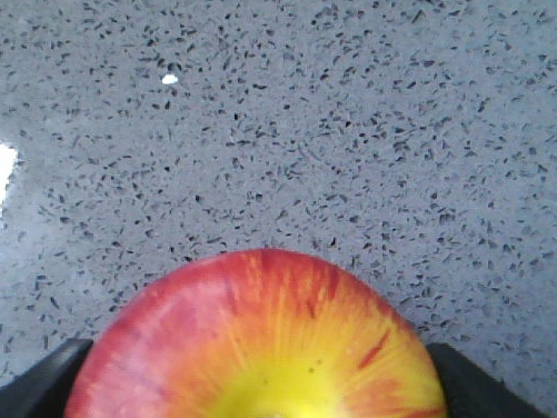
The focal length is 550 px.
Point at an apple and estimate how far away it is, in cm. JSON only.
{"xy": [256, 392], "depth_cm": 9.0}
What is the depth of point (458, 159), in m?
0.170
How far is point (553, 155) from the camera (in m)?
0.172
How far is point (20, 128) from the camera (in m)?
0.164
